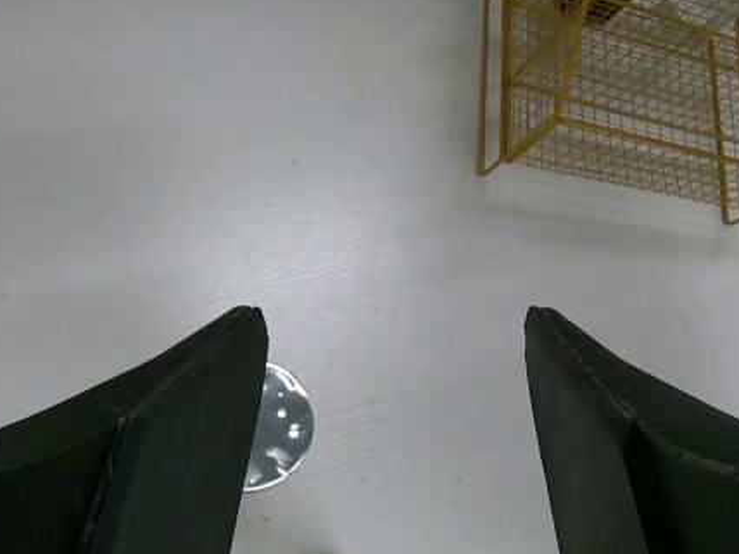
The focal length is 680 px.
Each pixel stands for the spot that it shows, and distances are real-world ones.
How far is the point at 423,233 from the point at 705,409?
428mm

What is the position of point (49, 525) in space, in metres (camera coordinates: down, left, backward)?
(0.023, 0.030, -0.066)

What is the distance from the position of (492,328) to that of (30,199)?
32.8cm

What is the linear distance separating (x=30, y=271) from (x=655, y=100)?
53.2 cm

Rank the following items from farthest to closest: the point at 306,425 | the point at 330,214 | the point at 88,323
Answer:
the point at 330,214
the point at 88,323
the point at 306,425

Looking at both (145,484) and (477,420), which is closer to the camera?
(145,484)

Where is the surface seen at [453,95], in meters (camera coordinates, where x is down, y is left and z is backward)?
(-0.149, -0.069, -0.546)

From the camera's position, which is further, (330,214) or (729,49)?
(729,49)

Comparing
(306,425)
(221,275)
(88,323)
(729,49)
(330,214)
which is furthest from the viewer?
(729,49)

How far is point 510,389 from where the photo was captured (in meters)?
0.502

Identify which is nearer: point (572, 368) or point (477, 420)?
point (572, 368)

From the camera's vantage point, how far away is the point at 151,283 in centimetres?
45.0

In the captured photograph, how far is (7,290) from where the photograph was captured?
1.399ft

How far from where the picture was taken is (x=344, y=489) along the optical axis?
1.489 feet

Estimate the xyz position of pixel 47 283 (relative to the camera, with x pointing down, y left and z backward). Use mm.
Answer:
(4, 199, -433)

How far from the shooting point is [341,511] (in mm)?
451

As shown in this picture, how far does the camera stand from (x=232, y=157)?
48.3 centimetres

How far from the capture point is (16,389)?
41.6 cm

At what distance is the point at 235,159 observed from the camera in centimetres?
48.4

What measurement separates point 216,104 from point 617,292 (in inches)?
13.71

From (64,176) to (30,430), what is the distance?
40.5cm

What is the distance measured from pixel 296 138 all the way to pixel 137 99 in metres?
0.112

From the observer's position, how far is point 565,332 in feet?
0.396
